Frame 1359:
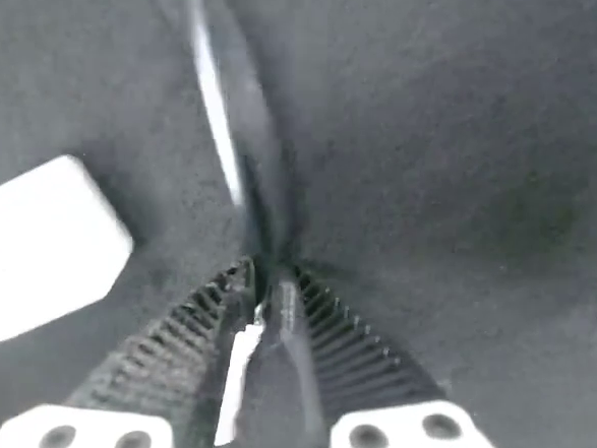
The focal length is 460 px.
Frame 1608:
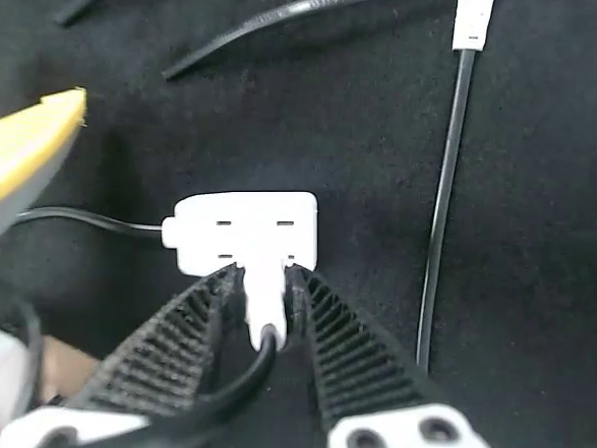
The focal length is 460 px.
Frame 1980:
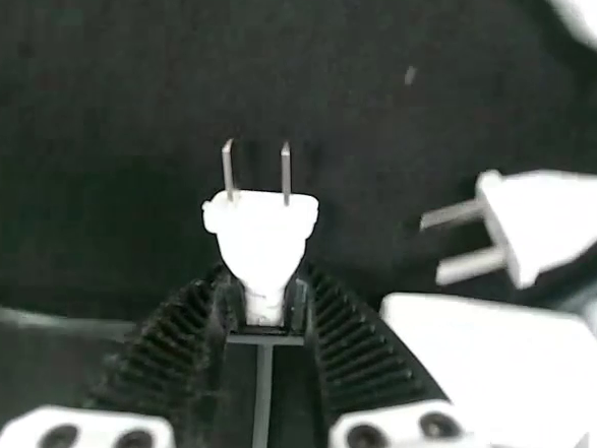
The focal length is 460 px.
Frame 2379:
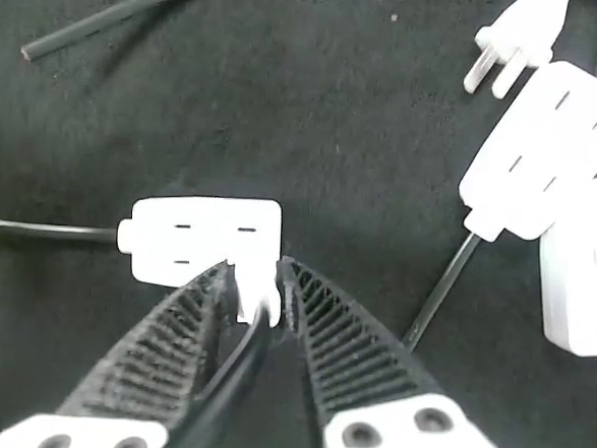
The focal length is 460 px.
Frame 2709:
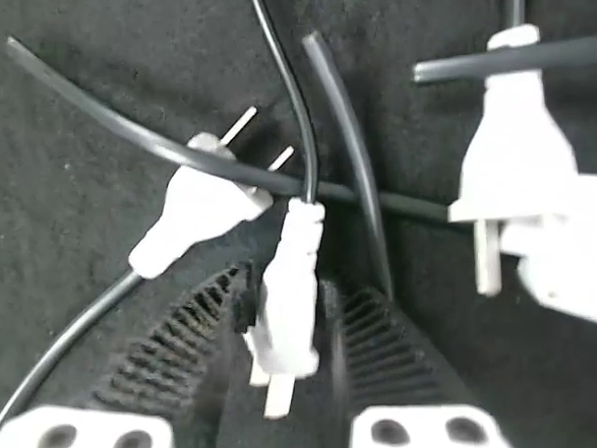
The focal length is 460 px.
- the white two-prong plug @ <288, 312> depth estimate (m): 0.11
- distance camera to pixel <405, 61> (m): 0.11
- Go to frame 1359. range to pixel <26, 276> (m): 0.12
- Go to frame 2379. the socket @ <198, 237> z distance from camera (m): 0.15
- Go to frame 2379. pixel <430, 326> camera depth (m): 0.17
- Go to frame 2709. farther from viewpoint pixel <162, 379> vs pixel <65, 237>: pixel <65, 237>
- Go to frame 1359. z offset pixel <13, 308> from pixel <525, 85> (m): 0.03
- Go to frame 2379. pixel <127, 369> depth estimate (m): 0.09
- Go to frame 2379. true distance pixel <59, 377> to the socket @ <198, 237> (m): 0.09
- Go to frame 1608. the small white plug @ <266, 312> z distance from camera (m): 0.12
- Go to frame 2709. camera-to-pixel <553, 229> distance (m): 0.10
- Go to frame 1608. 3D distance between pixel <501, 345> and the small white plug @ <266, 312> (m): 0.10
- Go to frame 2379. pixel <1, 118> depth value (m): 0.18
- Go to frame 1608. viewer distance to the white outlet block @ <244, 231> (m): 0.15
